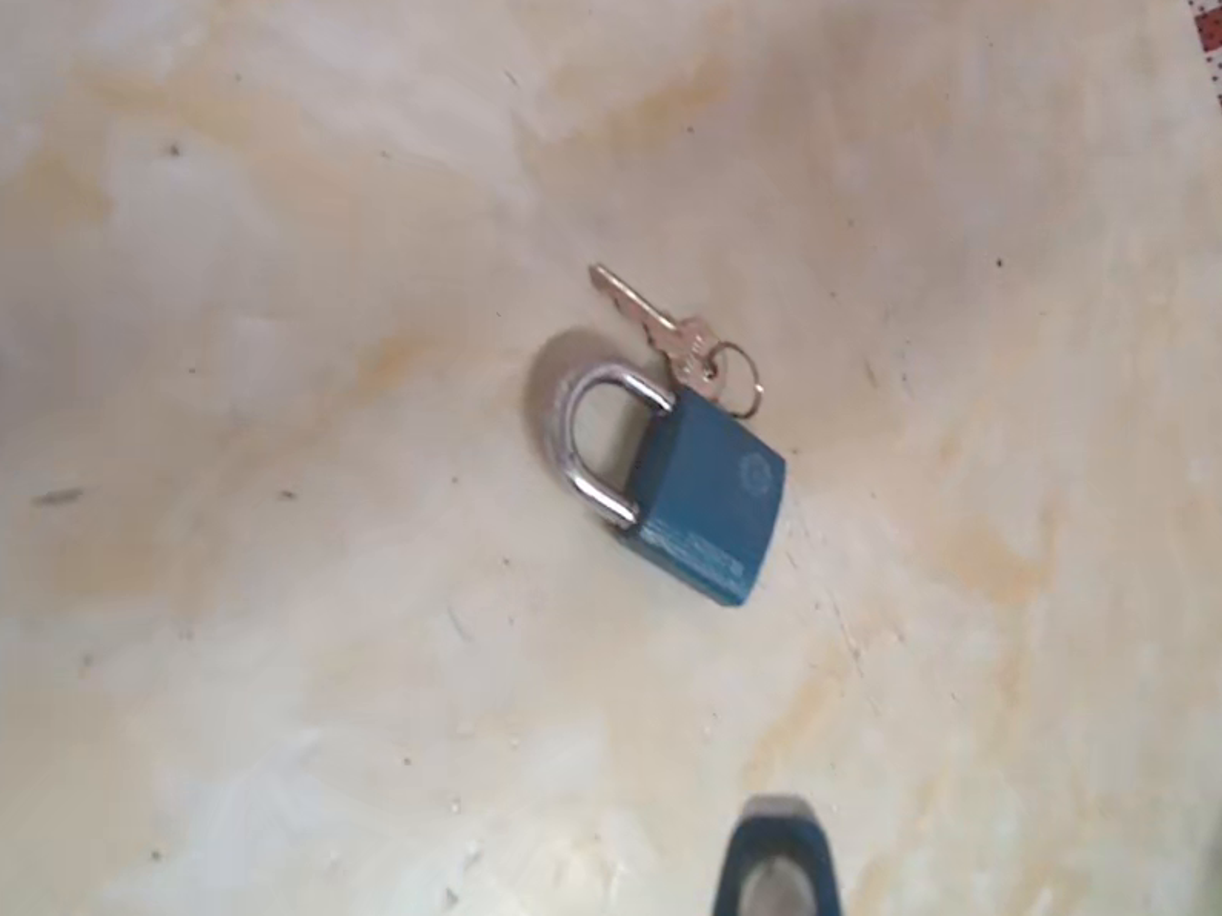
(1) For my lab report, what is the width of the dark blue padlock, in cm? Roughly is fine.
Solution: 4 centimetres.
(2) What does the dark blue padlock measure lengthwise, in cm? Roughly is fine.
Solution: 6 centimetres.
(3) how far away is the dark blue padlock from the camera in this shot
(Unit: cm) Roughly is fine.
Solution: 23 centimetres.
